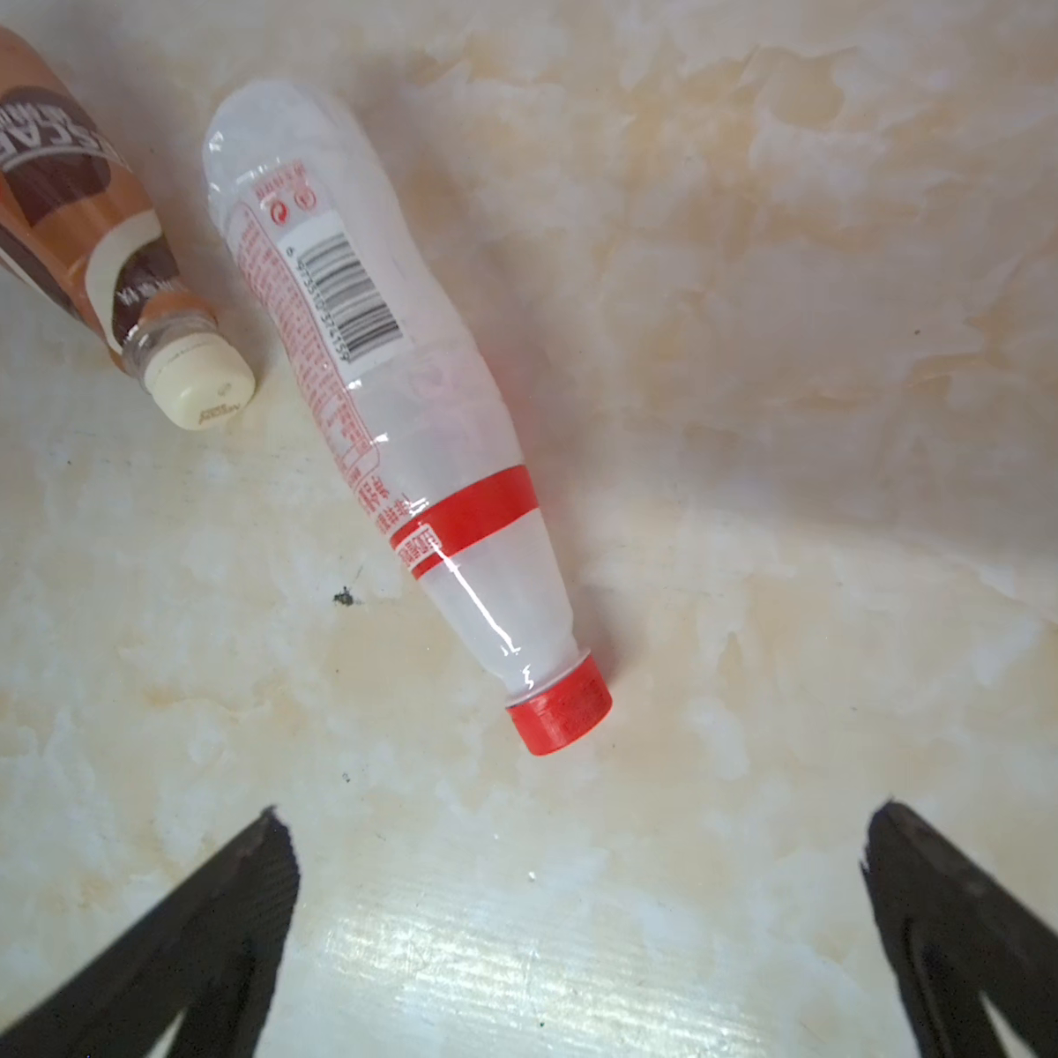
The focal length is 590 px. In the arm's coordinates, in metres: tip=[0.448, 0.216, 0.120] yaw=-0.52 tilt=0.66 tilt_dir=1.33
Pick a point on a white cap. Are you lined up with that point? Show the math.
White cap: at (200, 383)
Going straight down, the gripper lands at: (639, 719)
Offset right in the image ≈ -0.148 m
Offset up in the image ≈ 0.108 m
Image right, in the arm's axes = (cos(yaw), sin(yaw)) = (cos(-0.52), sin(-0.52)) = (0.868, -0.497)
Image up, in the arm's axes = (-sin(yaw), cos(yaw)) = (0.497, 0.868)
Move = offset right · image right + offset up · image up = -0.148 · (0.868, -0.497) + 0.108 · (0.497, 0.868) = (-0.075, 0.167) m
New position = tip + move = (0.448, 0.216) + (-0.075, 0.167) = (0.373, 0.383) m
Length of the move = √((-0.075)² + 0.167²) = 0.183 m
Lined up (within 0.02 m)? 0.183 ≥ 0.02, so no
